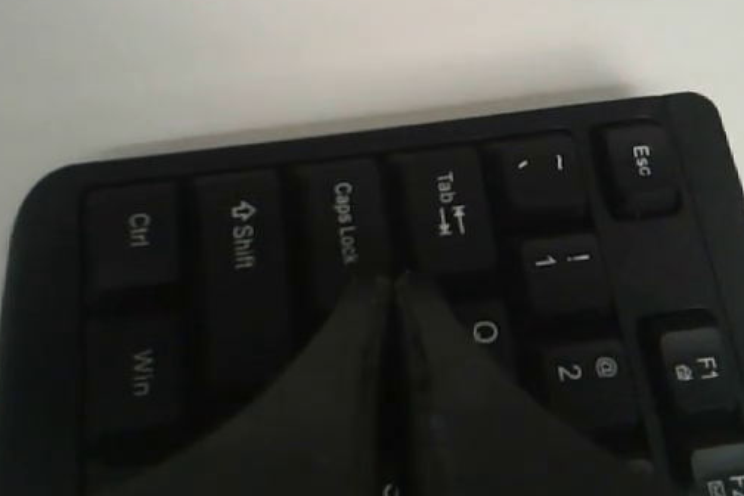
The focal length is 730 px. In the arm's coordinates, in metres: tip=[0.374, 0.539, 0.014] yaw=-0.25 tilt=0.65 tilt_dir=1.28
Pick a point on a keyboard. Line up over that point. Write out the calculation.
Keyboard: at (583, 235)
Where the gripper would land: (381, 367)
Error right in the image ≈ 0.035 m
Error up in the image ≈ 0.024 m
Image right, in the arm's axes = (cos(yaw), sin(yaw)) = (cos(-0.25), sin(-0.25)) = (0.969, -0.247)
Image up, in the arm's axes = (-sin(yaw), cos(yaw)) = (0.247, 0.969)
Move = error right * image right + error up * image up = 0.035 * (0.969, -0.247) + 0.024 * (0.247, 0.969) = (0.040, 0.015) m
Goal = tip + move = (0.374, 0.539) + (0.040, 0.015) = (0.414, 0.554) m
Length of the move = sqrt(0.040^2 + 0.015^2) = 0.043 m
Lined up before moving (within 0.02 m)? 0.043 >= 0.02, so no
